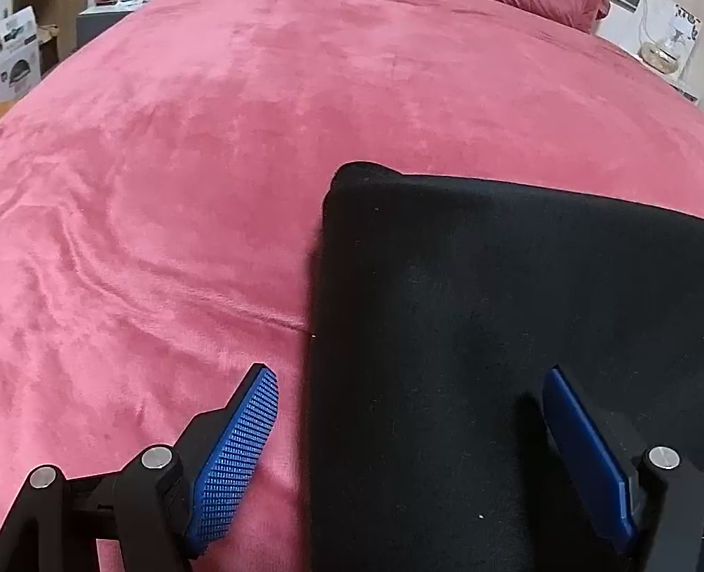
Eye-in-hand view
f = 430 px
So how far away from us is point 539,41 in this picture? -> 0.837 metres
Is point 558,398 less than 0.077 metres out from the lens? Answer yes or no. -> no
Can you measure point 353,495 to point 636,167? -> 0.500 metres
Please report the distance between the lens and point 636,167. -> 0.427 metres
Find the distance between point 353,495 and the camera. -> 0.124 metres
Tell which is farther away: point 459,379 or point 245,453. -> point 459,379
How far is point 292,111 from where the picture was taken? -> 0.333 metres
